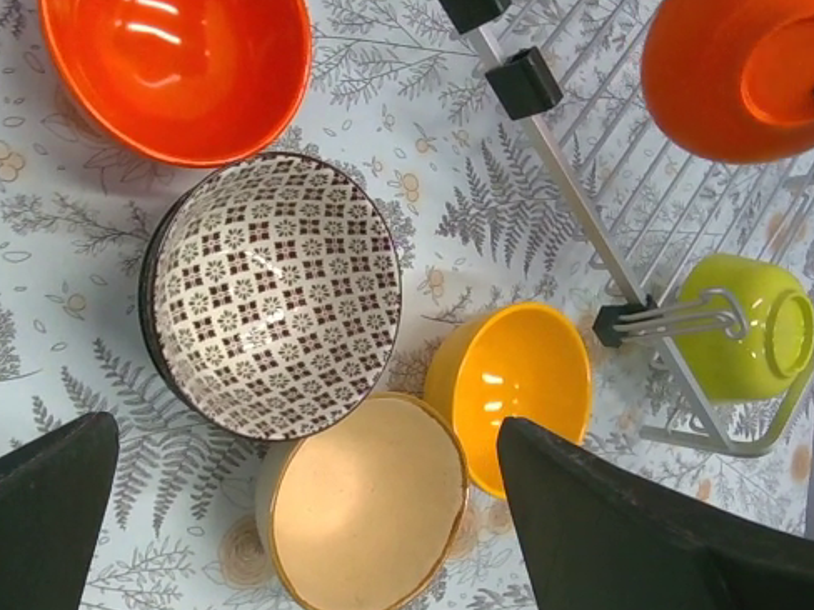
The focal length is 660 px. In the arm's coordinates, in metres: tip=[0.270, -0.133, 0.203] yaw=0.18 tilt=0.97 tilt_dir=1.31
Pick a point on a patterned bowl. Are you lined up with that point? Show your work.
Patterned bowl: pixel (271, 274)
Going straight down, the gripper lands at: (101, 378)
Offset right in the picture ≈ 0.073 m
Offset up in the picture ≈ 0.050 m
Picture right, in the arm's axes = (cos(yaw), sin(yaw)) = (cos(0.18), sin(0.18)) = (0.984, 0.179)
Picture up, in the arm's axes = (-sin(yaw), cos(yaw)) = (-0.179, 0.984)
Move = offset right × picture right + offset up × picture up = 0.073 × (0.984, 0.179) + 0.050 × (-0.179, 0.984) = (0.063, 0.062) m
Target = tip + move = (0.270, -0.133) + (0.063, 0.062) = (0.333, -0.071) m
Length of the move = √(0.063² + 0.062²) = 0.088 m
Lined up (within 0.02 m)? 0.088 ≥ 0.02, so no
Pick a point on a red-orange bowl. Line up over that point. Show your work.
Red-orange bowl: pixel (179, 44)
Going straight down, the gripper lands at: (101, 378)
Offset right in the picture ≈ 0.025 m
Offset up in the picture ≈ 0.146 m
Picture right, in the arm's axes = (cos(yaw), sin(yaw)) = (cos(0.18), sin(0.18)) = (0.984, 0.179)
Picture up, in the arm's axes = (-sin(yaw), cos(yaw)) = (-0.179, 0.984)
Move = offset right × picture right + offset up × picture up = 0.025 × (0.984, 0.179) + 0.146 × (-0.179, 0.984) = (-0.002, 0.148) m
Target = tip + move = (0.270, -0.133) + (-0.002, 0.148) = (0.268, 0.015) m
Length of the move = √((-0.002)² + 0.148²) = 0.148 m
Lined up already (within 0.02 m)? 0.148 ≥ 0.02, so no
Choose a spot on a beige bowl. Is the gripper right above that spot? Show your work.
Beige bowl: pixel (361, 502)
Going straight down, the gripper lands at: (101, 378)
Offset right in the picture ≈ 0.138 m
Offset up in the picture ≈ -0.073 m
Picture right, in the arm's axes = (cos(yaw), sin(yaw)) = (cos(0.18), sin(0.18)) = (0.984, 0.179)
Picture up, in the arm's axes = (-sin(yaw), cos(yaw)) = (-0.179, 0.984)
Move = offset right × picture right + offset up × picture up = 0.138 × (0.984, 0.179) + (-0.073) × (-0.179, 0.984) = (0.149, -0.047) m
Target = tip + move = (0.270, -0.133) + (0.149, -0.047) = (0.419, -0.180) m
Length of the move = √(0.149² + (-0.047)²) = 0.156 m
Lined up (within 0.02 m)? 0.156 ≥ 0.02, so no
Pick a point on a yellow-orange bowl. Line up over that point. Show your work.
Yellow-orange bowl: pixel (512, 362)
Going straight down, the gripper lands at: (101, 378)
Offset right in the picture ≈ 0.236 m
Offset up in the picture ≈ 0.004 m
Picture right, in the arm's axes = (cos(yaw), sin(yaw)) = (cos(0.18), sin(0.18)) = (0.984, 0.179)
Picture up, in the arm's axes = (-sin(yaw), cos(yaw)) = (-0.179, 0.984)
Move = offset right × picture right + offset up × picture up = 0.236 × (0.984, 0.179) + 0.004 × (-0.179, 0.984) = (0.232, 0.046) m
Target = tip + move = (0.270, -0.133) + (0.232, 0.046) = (0.502, -0.087) m
Length of the move = √(0.232² + 0.046²) = 0.237 m
Lined up already (within 0.02 m)? 0.237 ≥ 0.02, so no
